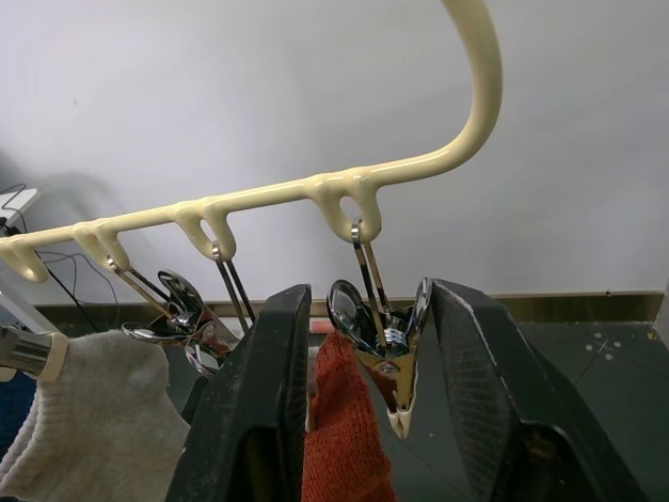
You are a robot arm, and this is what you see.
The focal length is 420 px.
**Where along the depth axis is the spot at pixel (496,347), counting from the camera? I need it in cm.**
About 7.1 cm from the camera.

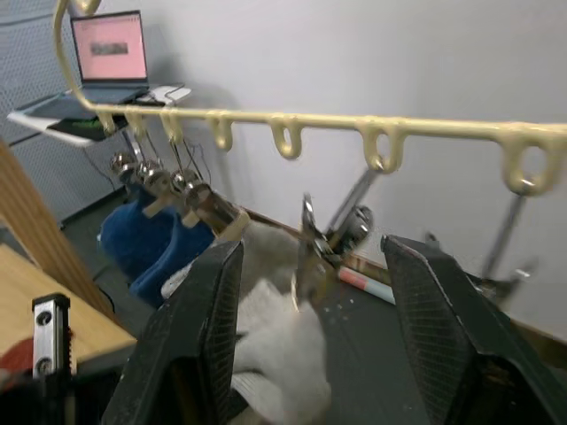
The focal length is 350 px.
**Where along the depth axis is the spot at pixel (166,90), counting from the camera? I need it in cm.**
About 109.6 cm from the camera.

